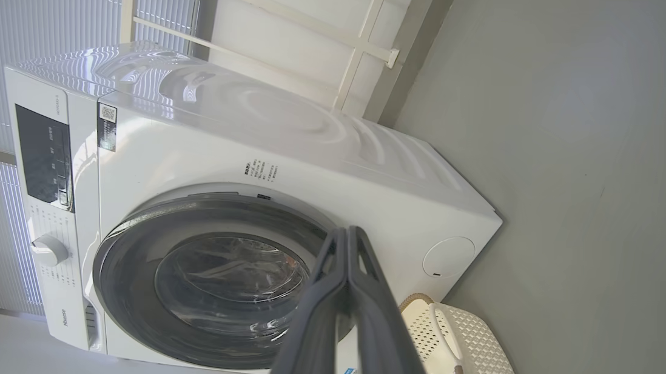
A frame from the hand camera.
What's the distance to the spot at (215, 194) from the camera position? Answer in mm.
362 millimeters
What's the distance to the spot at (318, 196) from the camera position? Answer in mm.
396 millimeters
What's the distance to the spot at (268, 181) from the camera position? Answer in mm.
381 millimeters
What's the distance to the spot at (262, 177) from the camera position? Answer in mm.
379 millimeters
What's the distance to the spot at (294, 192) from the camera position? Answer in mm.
389 millimeters
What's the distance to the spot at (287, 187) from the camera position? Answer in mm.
386 millimeters
